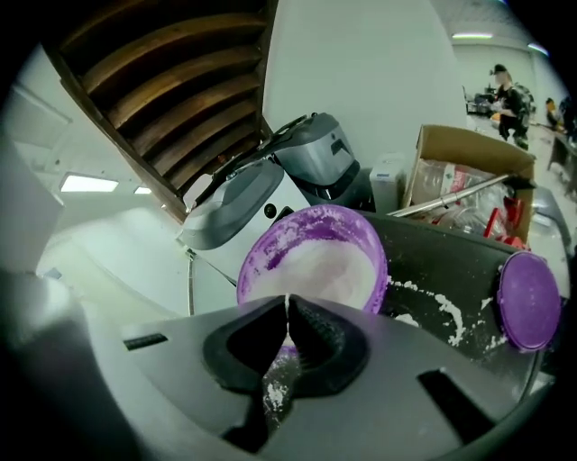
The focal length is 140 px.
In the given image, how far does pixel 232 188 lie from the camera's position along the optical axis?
401 millimetres

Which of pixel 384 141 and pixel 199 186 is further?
pixel 384 141

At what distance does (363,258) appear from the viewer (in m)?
0.159

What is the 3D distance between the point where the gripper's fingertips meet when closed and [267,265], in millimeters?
103

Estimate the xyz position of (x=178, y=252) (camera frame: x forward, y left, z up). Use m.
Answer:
(3.187, 3.118, -0.675)

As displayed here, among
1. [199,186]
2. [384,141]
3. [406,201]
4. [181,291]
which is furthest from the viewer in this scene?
[181,291]

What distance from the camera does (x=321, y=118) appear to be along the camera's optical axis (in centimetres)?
68.4

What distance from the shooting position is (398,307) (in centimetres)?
16.2

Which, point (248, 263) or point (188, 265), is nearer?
point (248, 263)

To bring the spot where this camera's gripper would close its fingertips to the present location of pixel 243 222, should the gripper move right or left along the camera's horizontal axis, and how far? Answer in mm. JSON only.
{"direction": "left", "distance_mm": 135}

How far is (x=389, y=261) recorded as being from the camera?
22.1 centimetres

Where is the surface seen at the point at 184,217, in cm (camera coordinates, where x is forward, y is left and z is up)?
(120.6, 108.1, 11.7)

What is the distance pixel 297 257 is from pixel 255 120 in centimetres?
173.6

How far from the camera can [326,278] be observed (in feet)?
0.597

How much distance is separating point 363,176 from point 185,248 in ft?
15.286

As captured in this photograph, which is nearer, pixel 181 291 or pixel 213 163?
pixel 213 163

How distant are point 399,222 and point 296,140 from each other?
2.293 ft

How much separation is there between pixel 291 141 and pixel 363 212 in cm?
63.2

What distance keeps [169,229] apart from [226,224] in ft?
15.811

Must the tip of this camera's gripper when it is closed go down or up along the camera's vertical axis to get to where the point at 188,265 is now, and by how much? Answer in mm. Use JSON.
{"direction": "down", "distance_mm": 956}

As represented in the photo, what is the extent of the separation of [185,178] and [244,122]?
2.975 ft

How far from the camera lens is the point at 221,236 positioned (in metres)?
0.391

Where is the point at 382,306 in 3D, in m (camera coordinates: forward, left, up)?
(0.179, -0.154, -0.128)

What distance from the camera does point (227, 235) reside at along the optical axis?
0.396m

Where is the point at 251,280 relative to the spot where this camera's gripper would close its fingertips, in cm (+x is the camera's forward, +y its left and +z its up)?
(6.7, 4.2, -1.7)

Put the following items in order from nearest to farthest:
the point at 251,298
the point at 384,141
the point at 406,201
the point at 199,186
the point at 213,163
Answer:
the point at 251,298, the point at 406,201, the point at 199,186, the point at 384,141, the point at 213,163

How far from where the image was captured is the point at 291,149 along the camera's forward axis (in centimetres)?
75.3
